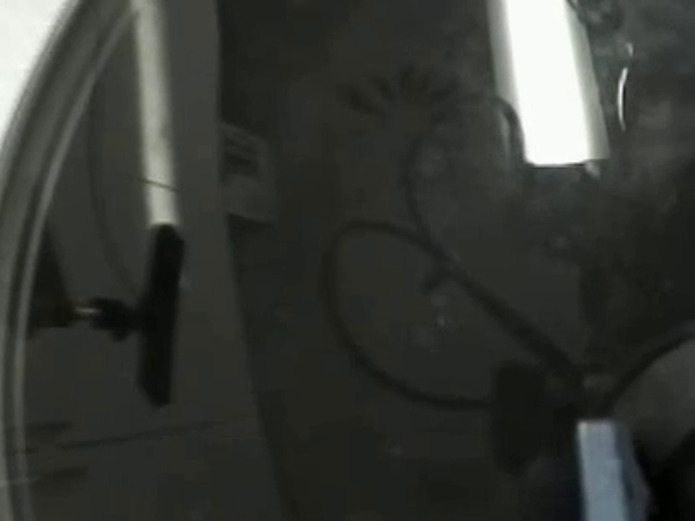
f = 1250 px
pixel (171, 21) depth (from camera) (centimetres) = 20.3
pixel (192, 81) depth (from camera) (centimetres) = 20.3
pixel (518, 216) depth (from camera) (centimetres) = 19.4
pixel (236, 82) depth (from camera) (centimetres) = 20.2
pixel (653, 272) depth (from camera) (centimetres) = 19.1
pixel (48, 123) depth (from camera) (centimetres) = 21.0
